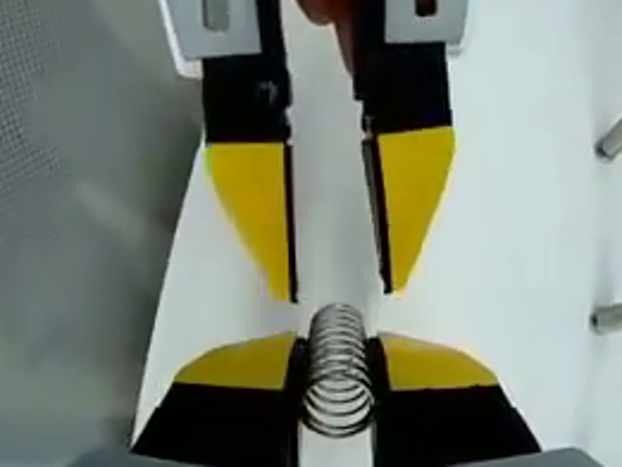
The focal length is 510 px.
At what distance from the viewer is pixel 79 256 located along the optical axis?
0.31 m

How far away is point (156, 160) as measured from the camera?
37.4 centimetres

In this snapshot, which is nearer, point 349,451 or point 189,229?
point 349,451

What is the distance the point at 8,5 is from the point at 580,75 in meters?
0.37

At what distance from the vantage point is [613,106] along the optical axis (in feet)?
0.96

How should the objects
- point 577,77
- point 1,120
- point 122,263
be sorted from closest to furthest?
point 1,120 → point 577,77 → point 122,263

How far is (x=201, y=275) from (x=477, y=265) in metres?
0.16

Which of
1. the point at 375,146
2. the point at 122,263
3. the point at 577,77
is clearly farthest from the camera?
the point at 122,263

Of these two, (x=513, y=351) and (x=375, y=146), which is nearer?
(x=375, y=146)

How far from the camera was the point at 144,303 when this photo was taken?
357mm

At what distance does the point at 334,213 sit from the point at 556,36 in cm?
20.3

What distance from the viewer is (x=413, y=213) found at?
13.0 centimetres

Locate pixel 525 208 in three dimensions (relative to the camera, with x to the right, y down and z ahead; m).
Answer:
(0.128, -0.011, 0.285)

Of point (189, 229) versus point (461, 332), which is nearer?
point (461, 332)

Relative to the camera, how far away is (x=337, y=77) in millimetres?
314

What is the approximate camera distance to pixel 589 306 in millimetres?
268

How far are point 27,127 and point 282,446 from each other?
272 millimetres

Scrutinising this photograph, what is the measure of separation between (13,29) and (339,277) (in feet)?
0.78

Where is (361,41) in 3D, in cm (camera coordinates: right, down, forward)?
(1.3, -5.0, 12.4)

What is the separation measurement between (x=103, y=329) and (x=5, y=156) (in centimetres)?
12.9

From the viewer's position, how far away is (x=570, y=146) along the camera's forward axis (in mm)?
290

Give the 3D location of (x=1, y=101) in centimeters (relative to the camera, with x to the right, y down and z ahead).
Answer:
(-18.1, -6.6, 24.6)

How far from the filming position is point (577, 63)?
0.994ft
